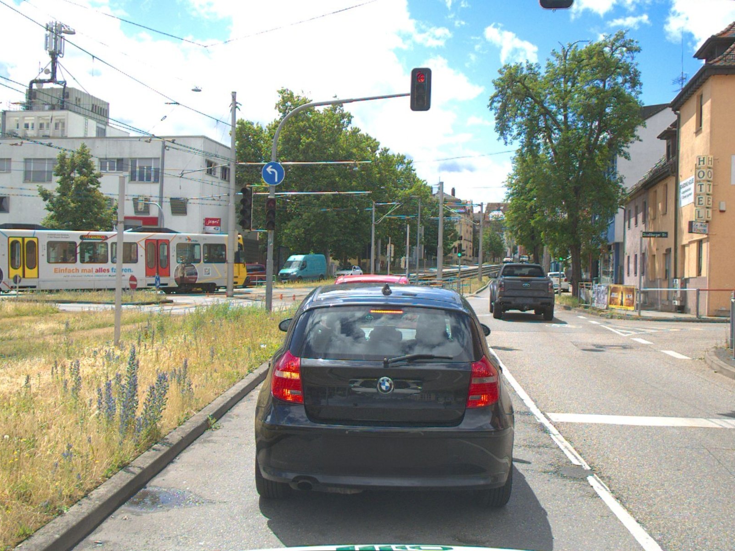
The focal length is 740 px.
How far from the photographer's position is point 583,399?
938 cm

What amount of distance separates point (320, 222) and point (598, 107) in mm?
38901

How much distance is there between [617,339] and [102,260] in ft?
108

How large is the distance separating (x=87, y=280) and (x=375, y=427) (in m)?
38.9

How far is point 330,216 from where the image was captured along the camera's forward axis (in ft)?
231

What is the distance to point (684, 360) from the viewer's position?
1367cm

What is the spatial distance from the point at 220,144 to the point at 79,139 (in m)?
13.3

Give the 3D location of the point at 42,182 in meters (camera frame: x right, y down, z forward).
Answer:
(-31.59, -8.60, 71.69)

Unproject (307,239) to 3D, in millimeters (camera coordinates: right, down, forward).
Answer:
(-6444, -3622, 78718)

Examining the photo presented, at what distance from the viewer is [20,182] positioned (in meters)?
71.9

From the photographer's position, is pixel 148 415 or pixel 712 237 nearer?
pixel 148 415

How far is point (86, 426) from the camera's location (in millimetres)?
6226

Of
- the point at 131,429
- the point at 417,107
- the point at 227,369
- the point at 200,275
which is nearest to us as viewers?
the point at 131,429

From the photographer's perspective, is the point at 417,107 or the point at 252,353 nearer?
the point at 252,353

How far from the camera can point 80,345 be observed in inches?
530

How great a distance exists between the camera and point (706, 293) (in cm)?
2728

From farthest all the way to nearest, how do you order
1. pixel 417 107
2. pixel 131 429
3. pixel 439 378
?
pixel 417 107 > pixel 131 429 > pixel 439 378

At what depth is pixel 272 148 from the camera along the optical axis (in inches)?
2973

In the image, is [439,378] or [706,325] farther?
[706,325]

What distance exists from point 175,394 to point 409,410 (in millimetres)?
3956

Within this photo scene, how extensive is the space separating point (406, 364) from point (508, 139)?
35617 millimetres

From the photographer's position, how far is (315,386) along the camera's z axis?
14.8 feet

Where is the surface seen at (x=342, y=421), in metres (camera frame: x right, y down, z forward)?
(-0.15, 0.82, 4.38)
